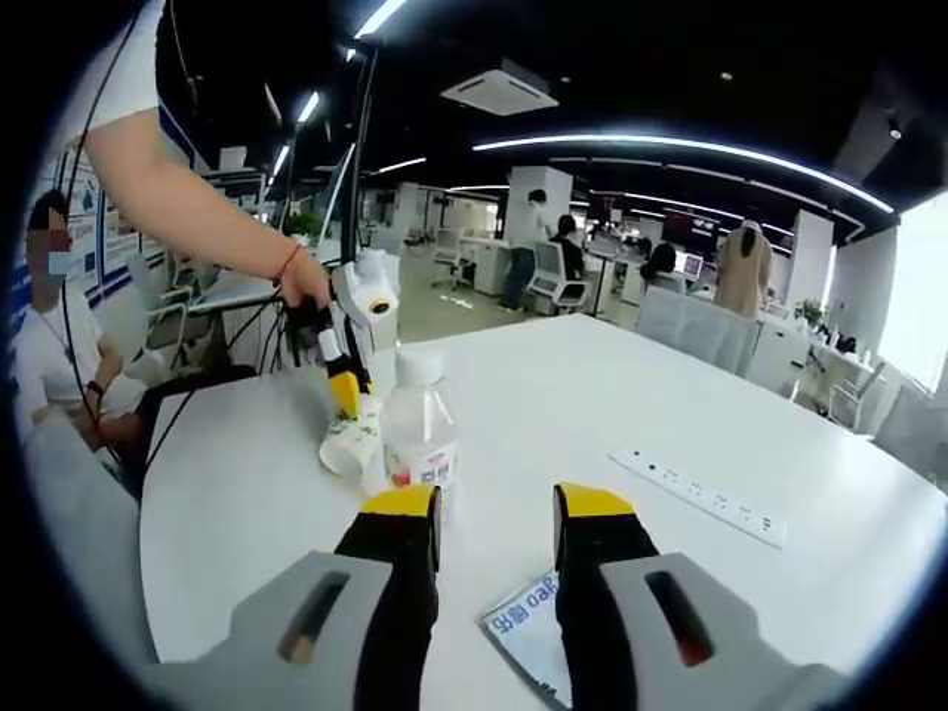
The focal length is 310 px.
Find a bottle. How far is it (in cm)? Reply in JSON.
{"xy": [419, 430], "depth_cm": 20.3}
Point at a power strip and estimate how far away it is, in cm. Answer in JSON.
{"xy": [686, 488], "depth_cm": 31.7}
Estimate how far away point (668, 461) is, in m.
0.369
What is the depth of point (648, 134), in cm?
294.9
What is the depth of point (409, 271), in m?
4.778
